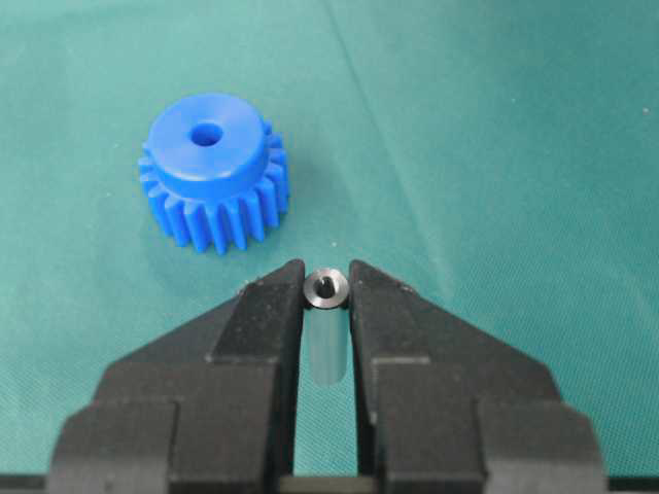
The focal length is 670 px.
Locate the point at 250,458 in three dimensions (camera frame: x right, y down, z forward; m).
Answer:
(-0.009, 0.024, 0.081)

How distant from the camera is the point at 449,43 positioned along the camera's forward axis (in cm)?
37.2

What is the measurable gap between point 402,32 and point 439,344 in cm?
31.0

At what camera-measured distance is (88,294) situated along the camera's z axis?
11.40 inches

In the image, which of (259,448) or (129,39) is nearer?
(259,448)

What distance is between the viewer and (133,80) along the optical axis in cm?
36.0

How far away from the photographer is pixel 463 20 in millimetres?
383

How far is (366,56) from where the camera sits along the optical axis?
0.37 meters

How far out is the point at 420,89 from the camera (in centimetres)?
35.3

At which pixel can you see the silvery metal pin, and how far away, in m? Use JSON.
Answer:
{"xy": [324, 289], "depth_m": 0.151}

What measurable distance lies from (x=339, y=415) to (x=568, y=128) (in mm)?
189

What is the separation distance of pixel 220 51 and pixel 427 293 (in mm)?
185

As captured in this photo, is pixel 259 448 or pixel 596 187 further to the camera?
pixel 596 187

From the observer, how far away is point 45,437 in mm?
256

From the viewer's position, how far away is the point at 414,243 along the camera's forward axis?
0.987 feet

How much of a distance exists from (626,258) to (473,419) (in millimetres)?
243

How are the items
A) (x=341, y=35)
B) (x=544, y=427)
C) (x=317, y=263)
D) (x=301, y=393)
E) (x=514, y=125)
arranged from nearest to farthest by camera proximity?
(x=544, y=427), (x=301, y=393), (x=317, y=263), (x=514, y=125), (x=341, y=35)

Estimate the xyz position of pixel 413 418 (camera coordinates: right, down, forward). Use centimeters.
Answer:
(1.1, 2.1, 8.6)
